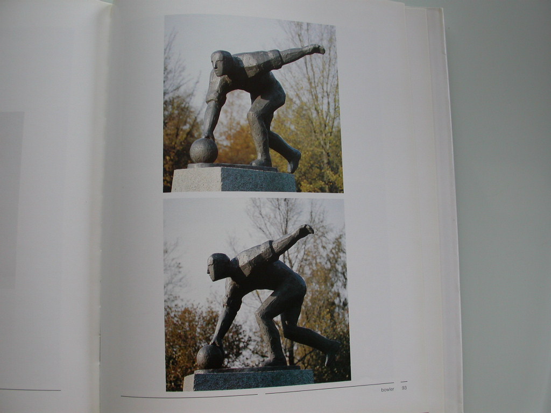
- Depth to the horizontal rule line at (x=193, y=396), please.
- Looks like 51.1 cm.
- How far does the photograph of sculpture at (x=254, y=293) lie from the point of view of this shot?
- 52.8 cm, roughly.
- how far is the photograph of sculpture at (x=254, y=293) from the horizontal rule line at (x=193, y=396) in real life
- Straight line: 8.0 cm.
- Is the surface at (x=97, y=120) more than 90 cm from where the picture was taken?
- Nope
